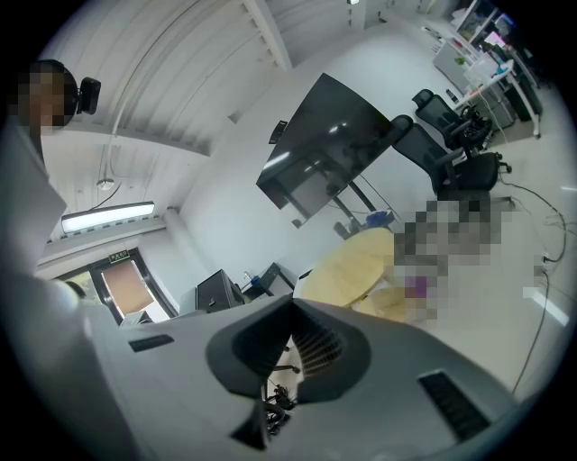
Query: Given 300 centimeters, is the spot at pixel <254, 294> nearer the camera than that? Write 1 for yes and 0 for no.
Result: 1
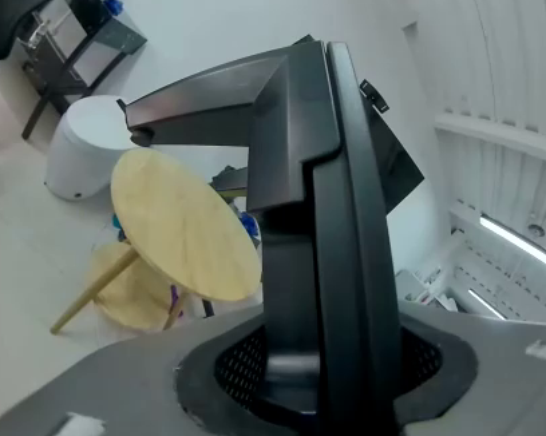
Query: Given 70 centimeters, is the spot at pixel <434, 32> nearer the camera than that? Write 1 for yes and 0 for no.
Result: 0
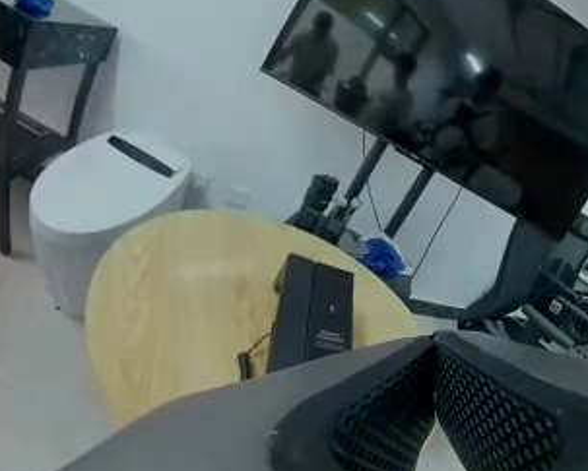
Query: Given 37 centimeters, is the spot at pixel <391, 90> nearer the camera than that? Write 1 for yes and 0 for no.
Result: 0
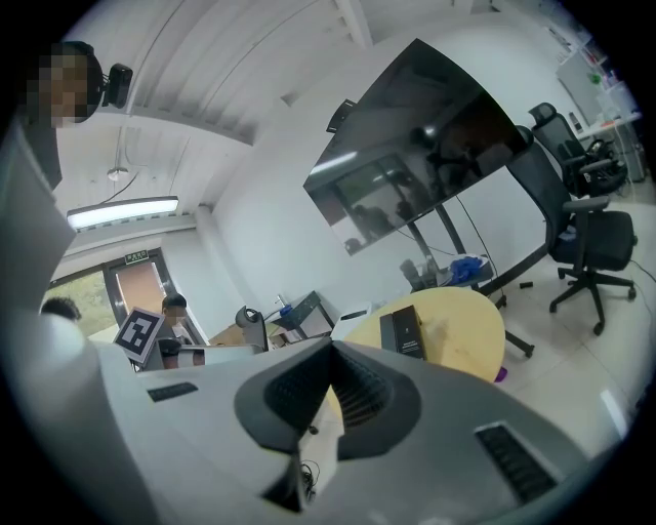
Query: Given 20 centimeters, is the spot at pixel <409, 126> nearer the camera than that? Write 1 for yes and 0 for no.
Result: 0
